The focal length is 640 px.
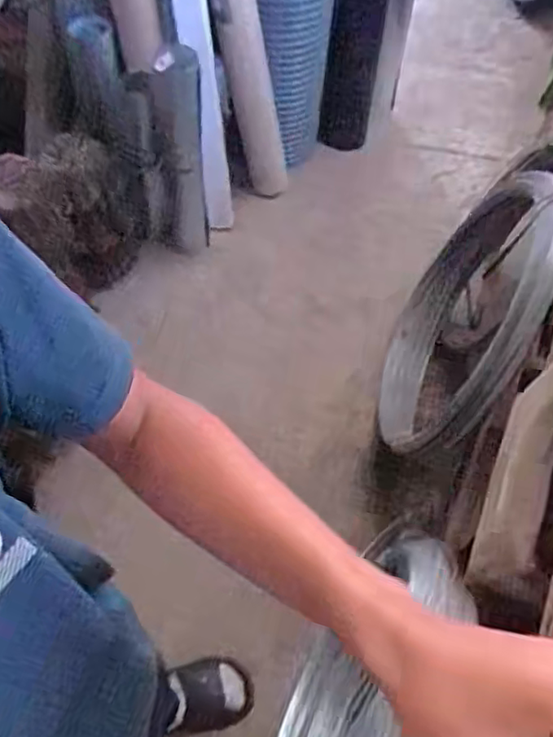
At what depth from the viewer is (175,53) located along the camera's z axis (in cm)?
158.9

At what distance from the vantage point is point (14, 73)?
1.812 meters

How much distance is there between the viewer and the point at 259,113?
1.922 metres

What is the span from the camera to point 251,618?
1.348 metres

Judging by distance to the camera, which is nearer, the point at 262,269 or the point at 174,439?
the point at 174,439

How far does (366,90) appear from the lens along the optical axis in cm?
213.0

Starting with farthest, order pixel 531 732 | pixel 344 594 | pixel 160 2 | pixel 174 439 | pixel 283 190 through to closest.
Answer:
pixel 283 190 > pixel 160 2 > pixel 174 439 > pixel 344 594 > pixel 531 732

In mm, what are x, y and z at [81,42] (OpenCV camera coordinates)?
(-534, -890, 1707)

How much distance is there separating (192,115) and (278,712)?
141.8cm

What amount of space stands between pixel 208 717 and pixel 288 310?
1209mm

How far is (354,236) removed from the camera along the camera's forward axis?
2.001 m

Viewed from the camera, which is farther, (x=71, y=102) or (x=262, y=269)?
(x=262, y=269)

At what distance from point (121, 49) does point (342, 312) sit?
988mm

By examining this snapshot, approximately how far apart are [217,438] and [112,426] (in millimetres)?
79

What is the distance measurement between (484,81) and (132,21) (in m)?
1.570

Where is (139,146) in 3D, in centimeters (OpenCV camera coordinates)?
(-39.3, -63.9, 181.0)

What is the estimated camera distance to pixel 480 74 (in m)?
2.602

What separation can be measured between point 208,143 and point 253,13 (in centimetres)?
37.1

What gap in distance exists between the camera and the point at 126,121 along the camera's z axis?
70.09 inches

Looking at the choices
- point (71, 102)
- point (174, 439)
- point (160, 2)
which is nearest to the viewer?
point (174, 439)

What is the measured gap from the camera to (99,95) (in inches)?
69.72

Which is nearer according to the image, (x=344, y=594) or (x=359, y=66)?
(x=344, y=594)

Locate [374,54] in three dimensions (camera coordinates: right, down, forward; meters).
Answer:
(0.310, -1.001, 2.015)
